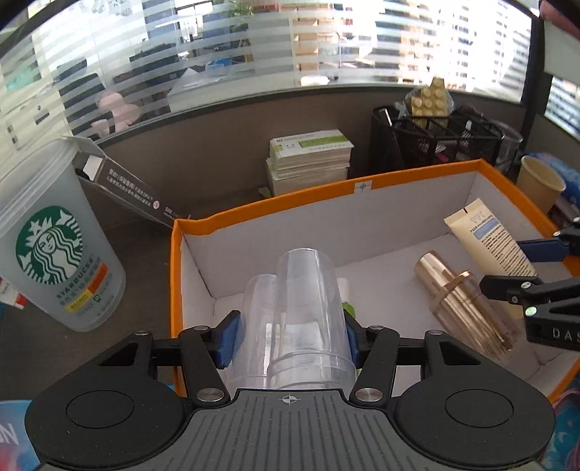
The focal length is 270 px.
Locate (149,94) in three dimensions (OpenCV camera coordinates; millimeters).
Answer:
(-167, -184, 248)

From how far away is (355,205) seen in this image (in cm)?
20.6

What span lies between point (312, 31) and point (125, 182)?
0.266 meters

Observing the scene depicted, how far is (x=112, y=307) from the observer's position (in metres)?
0.248

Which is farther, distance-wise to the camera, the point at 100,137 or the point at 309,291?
the point at 100,137

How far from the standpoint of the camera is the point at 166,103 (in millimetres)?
263

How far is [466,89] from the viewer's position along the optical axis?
318 millimetres

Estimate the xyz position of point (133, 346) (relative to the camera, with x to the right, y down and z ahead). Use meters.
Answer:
(-0.056, 0.034, 0.080)

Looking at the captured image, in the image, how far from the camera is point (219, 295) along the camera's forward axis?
0.248m

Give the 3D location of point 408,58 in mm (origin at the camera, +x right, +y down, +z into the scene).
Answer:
(162, -264, 277)

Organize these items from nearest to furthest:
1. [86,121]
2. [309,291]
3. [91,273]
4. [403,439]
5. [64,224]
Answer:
[403,439] < [309,291] < [64,224] < [91,273] < [86,121]

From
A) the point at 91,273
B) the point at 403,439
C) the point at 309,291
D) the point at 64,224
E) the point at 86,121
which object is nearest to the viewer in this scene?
the point at 403,439

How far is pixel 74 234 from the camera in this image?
18.2 centimetres

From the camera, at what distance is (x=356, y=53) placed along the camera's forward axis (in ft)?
0.876

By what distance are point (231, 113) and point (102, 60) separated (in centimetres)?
18.2

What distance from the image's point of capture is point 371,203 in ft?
0.687

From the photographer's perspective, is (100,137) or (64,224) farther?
(100,137)

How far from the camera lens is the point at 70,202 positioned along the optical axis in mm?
175

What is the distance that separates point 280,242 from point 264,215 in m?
0.031

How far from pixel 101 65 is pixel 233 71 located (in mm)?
165

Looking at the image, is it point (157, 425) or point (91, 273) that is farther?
point (91, 273)

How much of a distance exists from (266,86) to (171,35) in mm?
133

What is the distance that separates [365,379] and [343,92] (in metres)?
0.335
